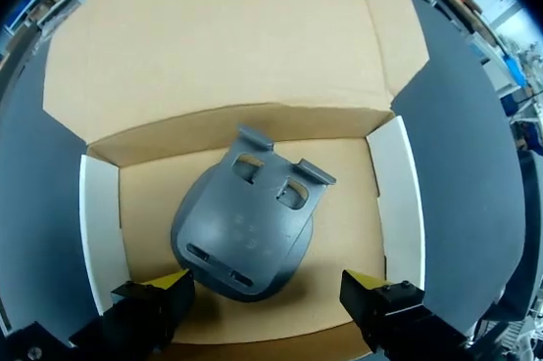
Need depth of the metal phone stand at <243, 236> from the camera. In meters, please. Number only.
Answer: 0.11
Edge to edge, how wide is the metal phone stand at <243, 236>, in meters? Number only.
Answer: 0.08
